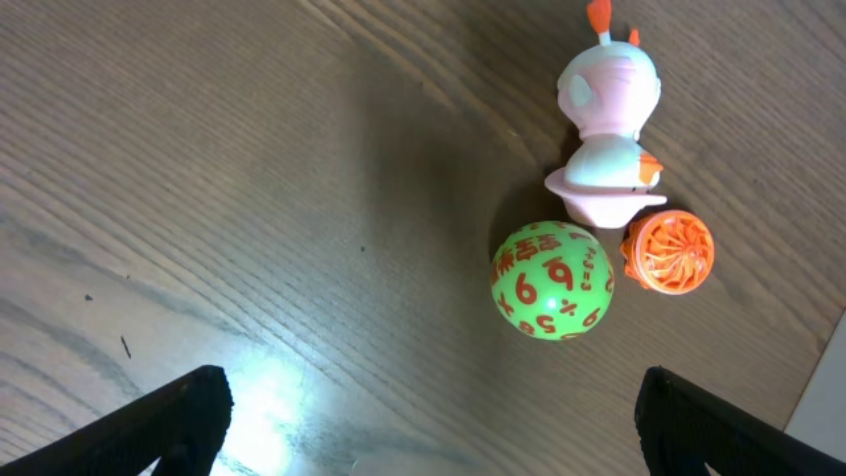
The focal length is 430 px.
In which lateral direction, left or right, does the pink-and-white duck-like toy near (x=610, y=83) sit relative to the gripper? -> Relative to the gripper, the pink-and-white duck-like toy near (x=610, y=83) is on the right.
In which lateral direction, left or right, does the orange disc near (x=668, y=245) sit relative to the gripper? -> Relative to the gripper, the orange disc near (x=668, y=245) is on the right.
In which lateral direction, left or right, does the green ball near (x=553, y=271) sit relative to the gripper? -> Relative to the gripper, the green ball near (x=553, y=271) is on the right.
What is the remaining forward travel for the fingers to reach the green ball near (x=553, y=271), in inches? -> To be level with the green ball near (x=553, y=271), the gripper must still advance 4.4in.
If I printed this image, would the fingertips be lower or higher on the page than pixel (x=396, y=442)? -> The fingertips are higher in the image.
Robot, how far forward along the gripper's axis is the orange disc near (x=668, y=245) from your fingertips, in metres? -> The axial distance from the jaws to the orange disc near (x=668, y=245) is 0.162m.
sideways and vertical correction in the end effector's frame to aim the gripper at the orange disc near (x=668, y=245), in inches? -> To center the orange disc near (x=668, y=245) on the tool axis, the gripper moves 5.8in to the right and 1.8in down.
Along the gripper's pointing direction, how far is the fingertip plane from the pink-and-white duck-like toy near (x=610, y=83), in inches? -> The forward distance from the fingertips along the gripper's pointing direction to the pink-and-white duck-like toy near (x=610, y=83) is 7.0in.
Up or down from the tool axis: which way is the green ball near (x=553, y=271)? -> To aim directly at the green ball near (x=553, y=271), the end effector must shift, in its own frame, down.
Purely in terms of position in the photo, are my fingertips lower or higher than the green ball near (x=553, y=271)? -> In the photo, the fingertips appear lower than the green ball near (x=553, y=271).
